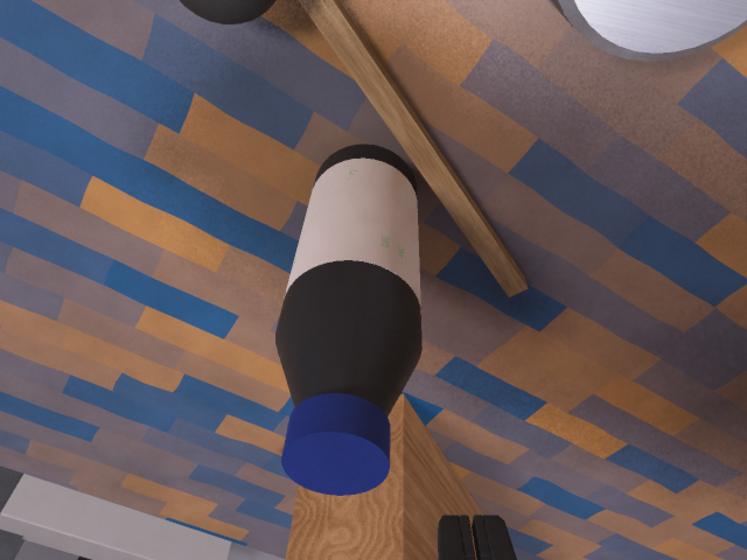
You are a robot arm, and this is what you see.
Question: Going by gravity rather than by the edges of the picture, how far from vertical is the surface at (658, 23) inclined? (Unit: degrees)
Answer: Approx. 90 deg

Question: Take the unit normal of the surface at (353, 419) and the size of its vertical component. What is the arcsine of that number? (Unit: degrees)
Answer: Approx. 0 deg

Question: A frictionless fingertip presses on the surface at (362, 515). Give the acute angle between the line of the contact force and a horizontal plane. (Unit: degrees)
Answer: Approx. 0 deg

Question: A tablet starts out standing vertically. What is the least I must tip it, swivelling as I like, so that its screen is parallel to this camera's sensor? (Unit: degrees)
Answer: Approx. 52 deg

